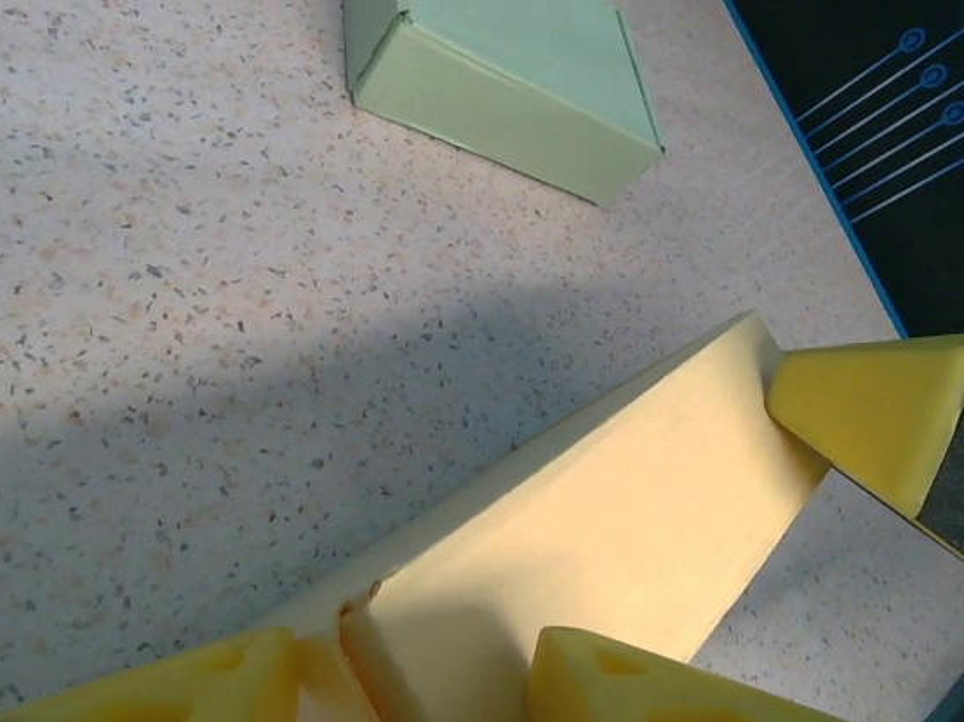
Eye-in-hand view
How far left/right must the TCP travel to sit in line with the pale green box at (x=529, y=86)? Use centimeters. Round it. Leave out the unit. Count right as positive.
4

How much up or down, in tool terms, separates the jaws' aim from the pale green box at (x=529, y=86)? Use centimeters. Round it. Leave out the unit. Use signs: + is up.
7

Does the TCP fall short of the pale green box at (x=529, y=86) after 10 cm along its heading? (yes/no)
yes

